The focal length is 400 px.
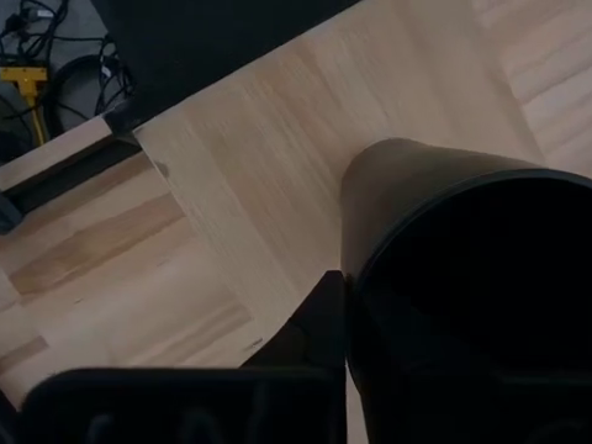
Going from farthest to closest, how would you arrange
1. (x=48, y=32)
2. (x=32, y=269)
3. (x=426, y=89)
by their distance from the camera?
(x=48, y=32) → (x=32, y=269) → (x=426, y=89)

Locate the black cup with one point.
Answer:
(497, 296)

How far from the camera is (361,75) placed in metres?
0.217

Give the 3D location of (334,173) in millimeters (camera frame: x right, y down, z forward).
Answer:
(22, -27, 222)

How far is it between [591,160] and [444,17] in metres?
0.287

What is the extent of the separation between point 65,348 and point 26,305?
0.165 ft

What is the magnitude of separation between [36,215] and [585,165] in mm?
523

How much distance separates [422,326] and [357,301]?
0.020 metres

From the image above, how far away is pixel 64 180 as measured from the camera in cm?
34.0

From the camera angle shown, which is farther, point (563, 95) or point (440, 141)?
point (563, 95)

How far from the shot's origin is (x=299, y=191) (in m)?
0.222

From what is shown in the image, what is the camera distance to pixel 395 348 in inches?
2.59

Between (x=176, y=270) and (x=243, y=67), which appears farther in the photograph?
(x=176, y=270)

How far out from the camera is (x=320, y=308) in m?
0.081

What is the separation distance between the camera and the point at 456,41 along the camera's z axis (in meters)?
0.220

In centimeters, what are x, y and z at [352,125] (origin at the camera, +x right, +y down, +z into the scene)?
(3.1, -5.3, 22.0)

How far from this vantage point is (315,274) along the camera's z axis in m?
0.227

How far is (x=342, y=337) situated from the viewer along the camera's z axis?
0.226 ft
